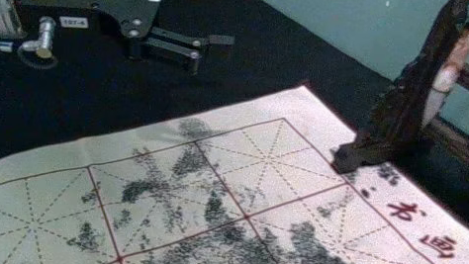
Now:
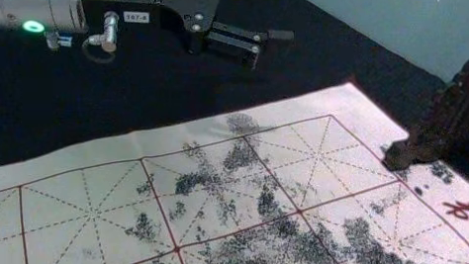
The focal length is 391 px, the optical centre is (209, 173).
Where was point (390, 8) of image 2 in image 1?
[343, 11]
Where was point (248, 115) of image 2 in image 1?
[201, 119]
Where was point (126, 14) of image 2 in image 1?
[62, 19]
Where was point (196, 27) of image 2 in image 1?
[133, 32]
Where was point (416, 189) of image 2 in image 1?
[362, 191]
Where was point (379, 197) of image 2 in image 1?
[326, 200]
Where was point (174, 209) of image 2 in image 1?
[119, 217]
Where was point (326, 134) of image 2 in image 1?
[277, 138]
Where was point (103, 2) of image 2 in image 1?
[37, 7]
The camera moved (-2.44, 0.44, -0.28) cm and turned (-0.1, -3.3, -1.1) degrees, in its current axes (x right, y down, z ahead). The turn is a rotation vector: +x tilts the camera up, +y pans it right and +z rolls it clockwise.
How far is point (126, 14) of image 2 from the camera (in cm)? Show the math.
Match in image 1: (62, 19)
Lens distortion: small
Without the rotation = (62, 19) rotated by (0.1, 3.3, 1.1) degrees = (90, 19)
Disparity in x = 90 - 126 = -36 px
Pixels from centre = 90 - 209 = -119 px
Depth = (focal length · move right - pixels from centre · move ahead) / disparity = (391 · (-2.44) - (-119) · (-0.28)) / (-36) = (-954.04 - 33.32) / (-36) = -987.36 / (-36) = 27.4 cm
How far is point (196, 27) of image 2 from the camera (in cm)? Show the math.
Match in image 1: (133, 32)
Lens distortion: small
Without the rotation = (133, 32) rotated by (0.1, 3.3, 1.1) degrees = (159, 31)
Disparity in x = 159 - 196 = -37 px
Pixels from centre = 159 - 209 = -50 px
Depth = (focal length · move right - pixels from centre · move ahead) / disparity = (391 · (-2.44) - (-50) · (-0.28)) / (-37) = (-954.04 - 14) / (-37) = -968.04 / (-37) = 26.2 cm
